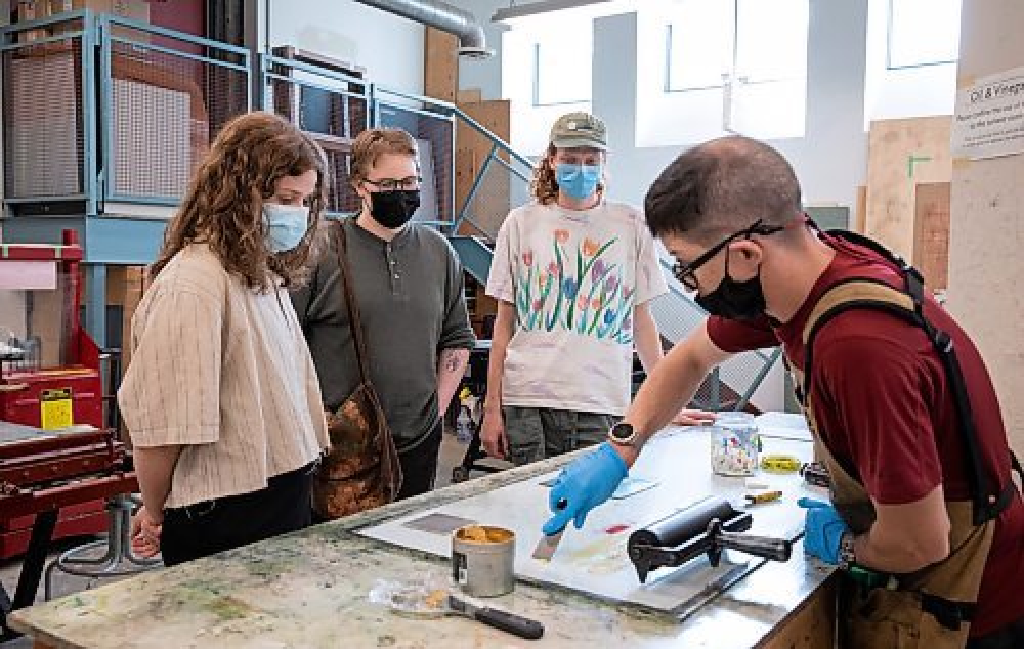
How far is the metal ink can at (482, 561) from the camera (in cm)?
111.6
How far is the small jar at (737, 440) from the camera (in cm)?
175.0
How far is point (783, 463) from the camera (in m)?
1.807
